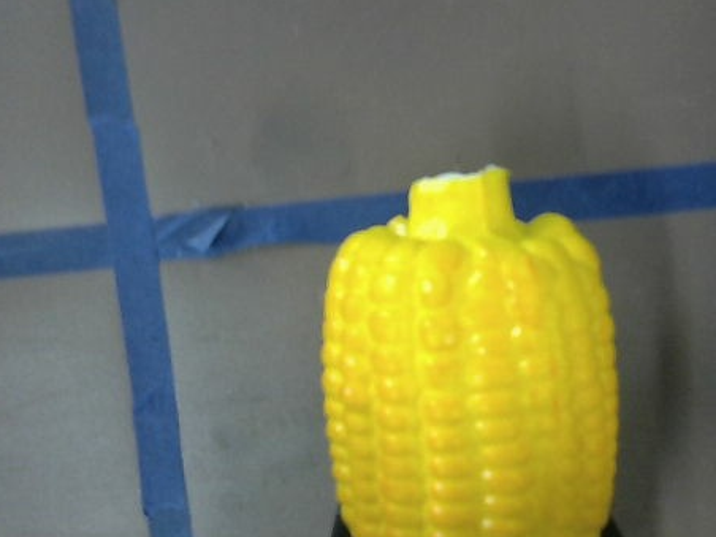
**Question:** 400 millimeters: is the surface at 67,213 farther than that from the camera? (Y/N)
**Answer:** N

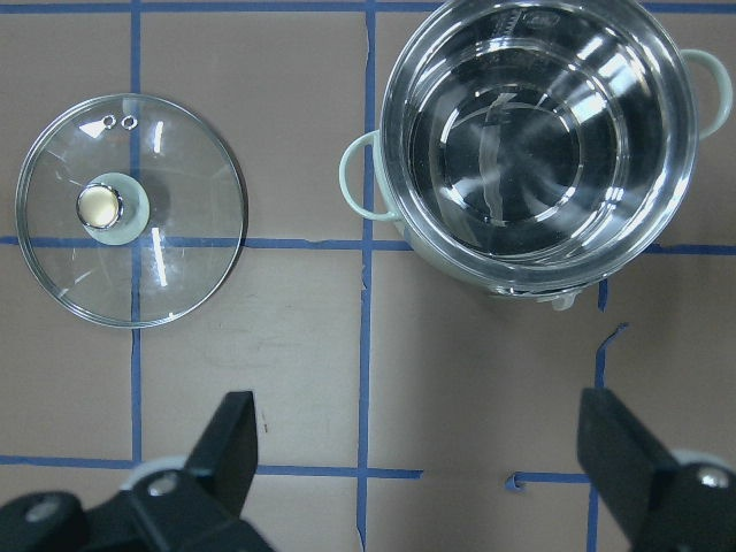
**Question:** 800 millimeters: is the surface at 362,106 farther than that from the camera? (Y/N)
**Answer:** N

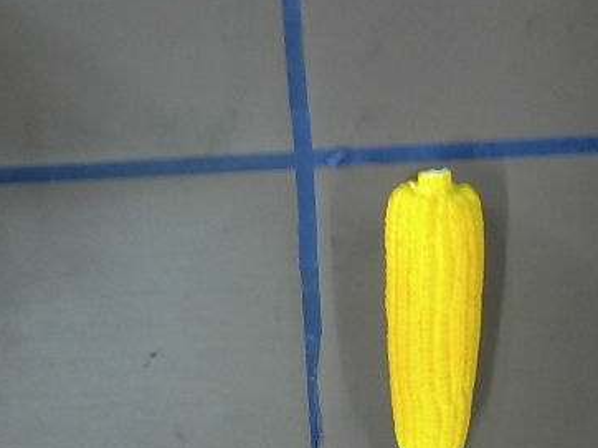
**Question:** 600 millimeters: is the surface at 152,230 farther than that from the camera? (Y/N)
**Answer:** N

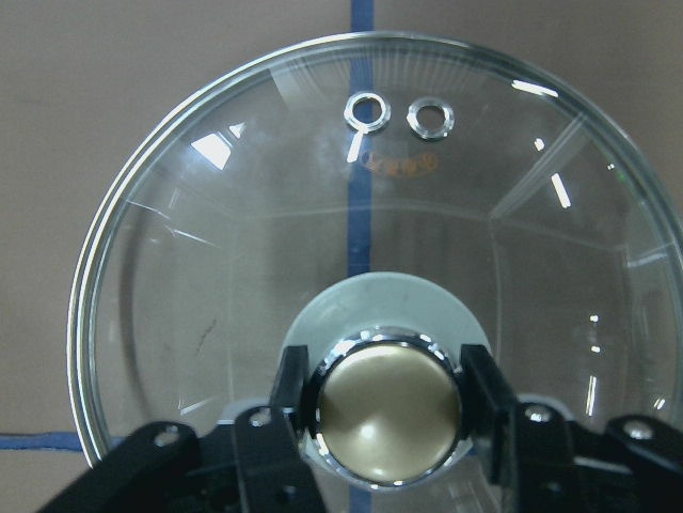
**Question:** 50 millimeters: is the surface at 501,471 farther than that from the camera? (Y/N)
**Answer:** Y

